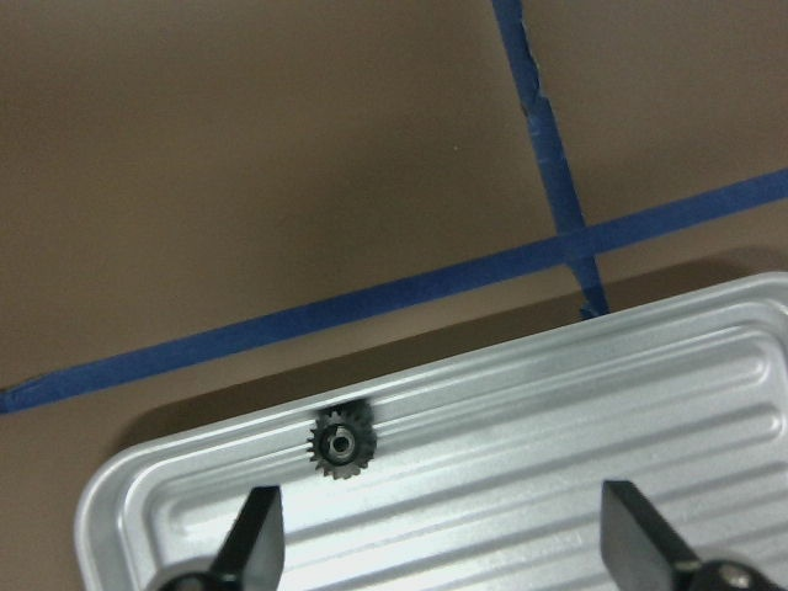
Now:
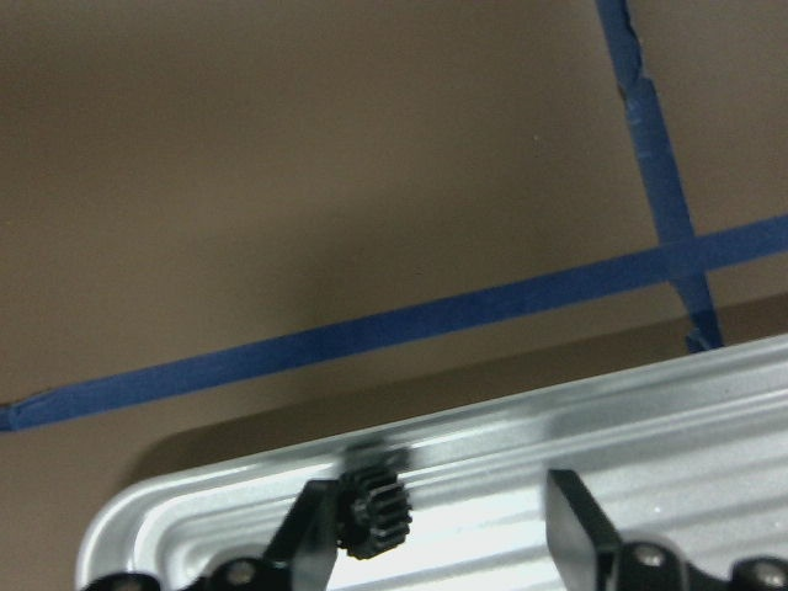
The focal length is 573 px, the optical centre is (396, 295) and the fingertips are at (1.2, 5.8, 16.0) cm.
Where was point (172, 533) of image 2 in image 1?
[157, 493]
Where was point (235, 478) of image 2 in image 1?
[212, 440]
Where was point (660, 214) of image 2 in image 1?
[557, 210]
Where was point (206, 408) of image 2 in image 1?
[183, 384]
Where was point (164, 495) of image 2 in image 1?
[148, 460]
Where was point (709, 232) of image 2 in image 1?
[596, 223]
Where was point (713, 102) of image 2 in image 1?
[597, 117]
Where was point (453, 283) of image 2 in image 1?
[391, 271]
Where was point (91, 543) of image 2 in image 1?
[85, 506]
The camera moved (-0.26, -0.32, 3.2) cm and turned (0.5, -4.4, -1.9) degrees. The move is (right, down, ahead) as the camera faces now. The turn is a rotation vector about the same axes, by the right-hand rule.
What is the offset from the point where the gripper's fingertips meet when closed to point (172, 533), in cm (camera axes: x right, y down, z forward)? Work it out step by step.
In image 1: (157, 493)
Lens distortion: small
Without the rotation = (157, 493) rotated by (-0.5, 4.4, 1.9) degrees = (200, 486)
Parallax in y = 486 - 533 = -47 px
Pixels from centre = 486 - 295 = 191 px
Depth = (focal length × move down - pixels from centre × move ahead) / parallax = (573 × (-0.32) - 191 × 3.2) / (-47) = (-183.36 - 611.2) / (-47) = -794.56 / (-47) = 16.9 cm
Right of the camera = (x - centre x) × depth / focal length = (172 - 396) × 16.9 / 573 = -6.6 cm
Down from the camera = (y - centre y) × depth / focal length = (533 - 295) × 16.9 / 573 = 7.0 cm
Offset = (right, down, depth) - fingertips = (-6.6, 7.0, 16.9) - (1.2, 5.8, 16.0) = (-7.8, 1.2, 0.9) cm
Between the fingers? no
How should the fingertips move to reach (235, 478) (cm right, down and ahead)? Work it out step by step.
In image 1: (212, 440)
Lens distortion: small
Without the rotation = (212, 440) rotated by (-0.5, 4.4, 1.9) degrees = (254, 437)
Parallax in y = 437 - 478 = -41 px
Pixels from centre = 437 - 295 = 142 px
Depth = (focal length × move down - pixels from centre × move ahead) / parallax = (573 × (-0.32) - 142 × 3.2) / (-41) = (-183.36 - 454.4) / (-41) = -637.76 / (-41) = 15.6 cm
Right of the camera = (x - centre x) × depth / focal length = (235 - 396) × 15.6 / 573 = -4.4 cm
Down from the camera = (y - centre y) × depth / focal length = (478 - 295) × 15.6 / 573 = 5.0 cm
Offset = (right, down, depth) - fingertips = (-4.4, 5.0, 15.6) - (1.2, 5.8, 16.0) = (-5.6, -0.8, -0.4) cm
Between the fingers? no
